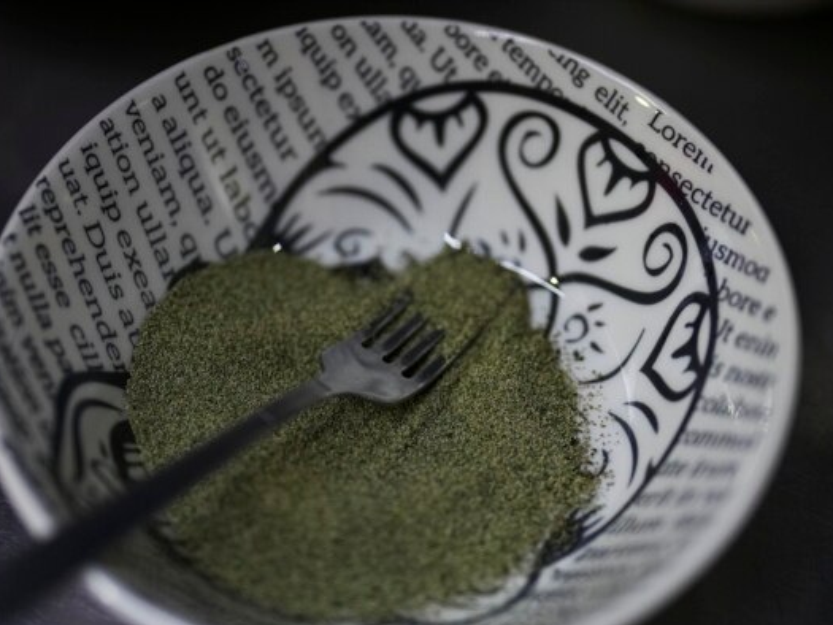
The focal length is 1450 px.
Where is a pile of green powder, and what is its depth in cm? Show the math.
Location: (359, 454)
Opposite edges: (127, 394), (594, 486)
Size in the image = √((594 - 127)² + (486 - 394)²) = 476 px
Actual size ≈ 12.4 cm
Distance from the camera = focal length × actual size / size in the image = 1450 × 12.4 / 476 = 37.8 cm
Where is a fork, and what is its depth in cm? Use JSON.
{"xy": [138, 503], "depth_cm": 32.2}
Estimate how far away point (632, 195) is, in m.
0.404
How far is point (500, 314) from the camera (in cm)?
41.2
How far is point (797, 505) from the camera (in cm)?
38.5
